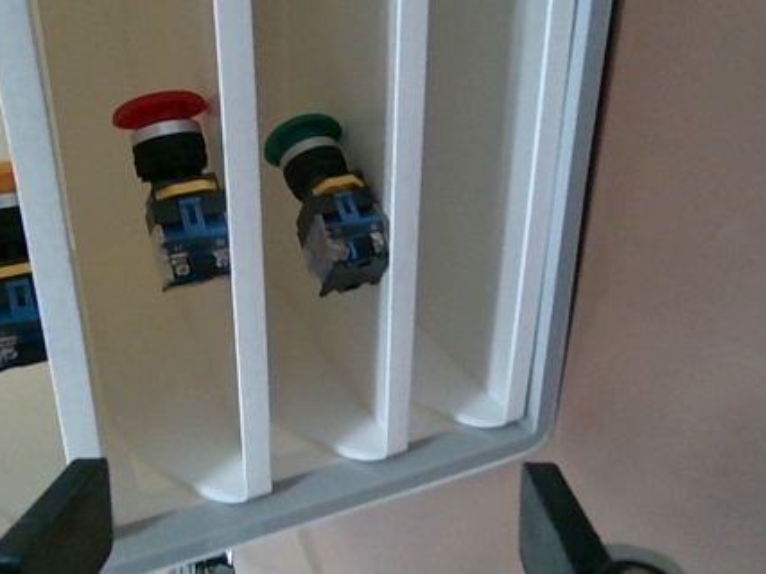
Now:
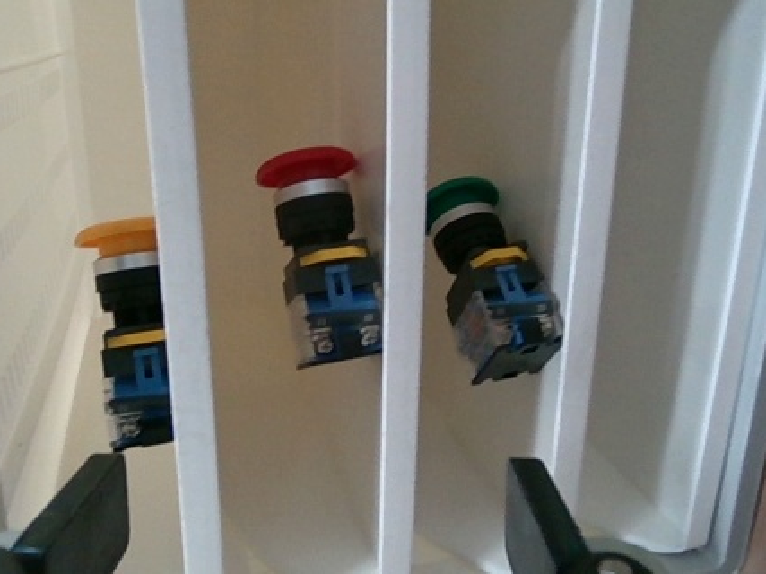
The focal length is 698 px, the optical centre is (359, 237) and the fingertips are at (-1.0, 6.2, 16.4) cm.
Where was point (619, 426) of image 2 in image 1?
[457, 326]
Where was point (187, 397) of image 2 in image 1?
[56, 320]
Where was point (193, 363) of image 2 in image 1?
[59, 290]
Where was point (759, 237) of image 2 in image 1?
[551, 158]
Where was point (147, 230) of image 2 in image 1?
[8, 173]
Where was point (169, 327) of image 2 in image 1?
[34, 260]
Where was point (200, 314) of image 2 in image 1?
[61, 246]
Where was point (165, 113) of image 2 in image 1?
[11, 68]
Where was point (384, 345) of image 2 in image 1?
[232, 266]
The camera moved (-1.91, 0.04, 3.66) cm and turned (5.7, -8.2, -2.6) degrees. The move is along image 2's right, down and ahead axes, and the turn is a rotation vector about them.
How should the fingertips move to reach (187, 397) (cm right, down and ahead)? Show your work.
Same point in image 1: (56, 320)
Lens distortion: small, but the parallax is too slight for a reliable depth
Depth ~ 20.4 cm
Right of the camera = (x - centre x) * depth / focal length = (187 - 359) * 20.4 / 698 = -5.0 cm
Down from the camera = (y - centre y) * depth / focal length = (397 - 237) * 20.4 / 698 = 4.7 cm
From the fingertips = (right, down, depth) - fingertips = (-5.0, 4.7, 20.4) - (-1.0, 6.2, 16.4) = (-4.0, -1.5, 4.0) cm
Would closing now pinch that exact spot? no
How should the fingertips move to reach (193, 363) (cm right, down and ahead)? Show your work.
Same point in image 1: (59, 290)
Lens distortion: small, but the parallax is too slight for a reliable depth
Depth ~ 20.1 cm
Right of the camera = (x - centre x) * depth / focal length = (193 - 359) * 20.1 / 698 = -4.8 cm
Down from the camera = (y - centre y) * depth / focal length = (363 - 237) * 20.1 / 698 = 3.6 cm
From the fingertips = (right, down, depth) - fingertips = (-4.8, 3.6, 20.1) - (-1.0, 6.2, 16.4) = (-3.8, -2.6, 3.7) cm
Would closing now pinch that exact spot? no
